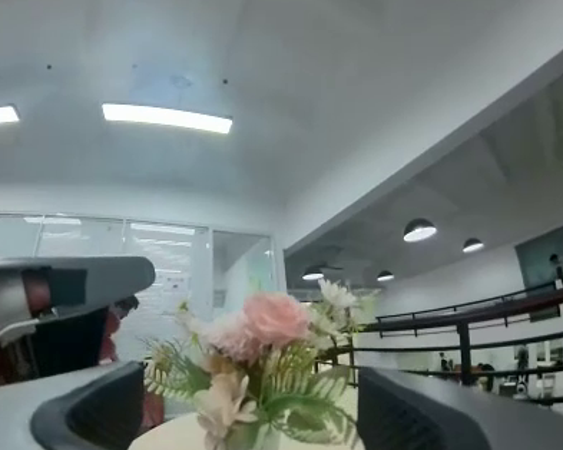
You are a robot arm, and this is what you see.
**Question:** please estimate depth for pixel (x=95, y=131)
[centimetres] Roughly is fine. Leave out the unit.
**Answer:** 234

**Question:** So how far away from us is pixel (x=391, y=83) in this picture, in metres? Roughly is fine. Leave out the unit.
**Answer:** 1.90

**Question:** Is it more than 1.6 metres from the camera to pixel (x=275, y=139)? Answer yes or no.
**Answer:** yes

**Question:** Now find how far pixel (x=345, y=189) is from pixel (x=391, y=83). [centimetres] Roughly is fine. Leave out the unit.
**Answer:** 116

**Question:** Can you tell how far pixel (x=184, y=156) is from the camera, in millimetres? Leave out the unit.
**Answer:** 3125

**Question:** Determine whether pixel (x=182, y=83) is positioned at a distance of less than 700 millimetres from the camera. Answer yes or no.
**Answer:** no

